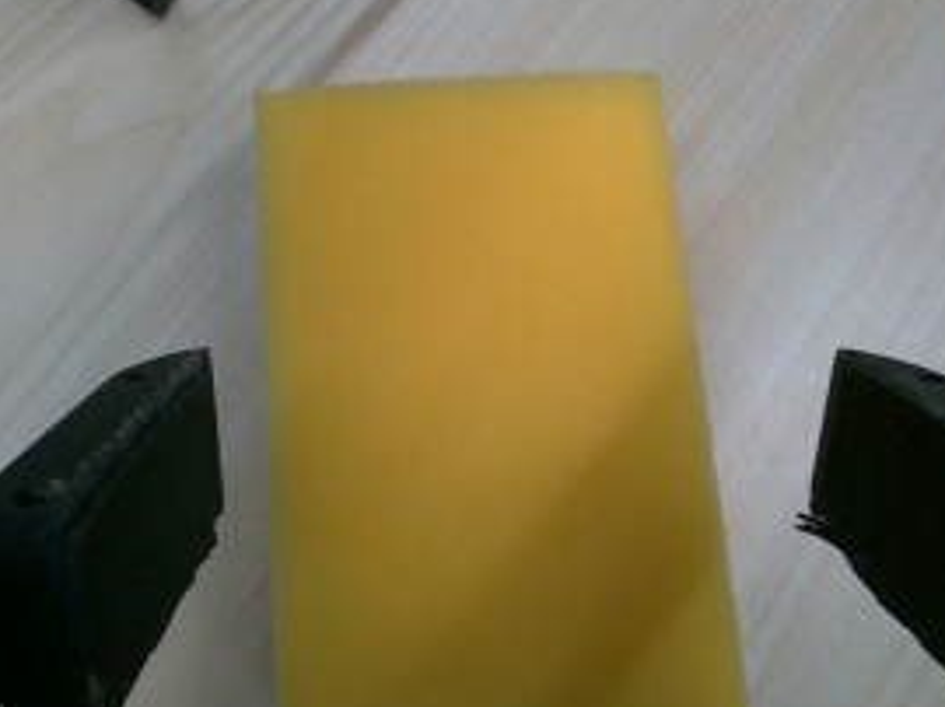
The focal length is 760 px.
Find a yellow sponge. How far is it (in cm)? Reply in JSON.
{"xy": [505, 610], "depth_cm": 11.1}
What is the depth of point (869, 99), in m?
0.167
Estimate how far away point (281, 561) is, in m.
0.112
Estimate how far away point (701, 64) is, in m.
0.166
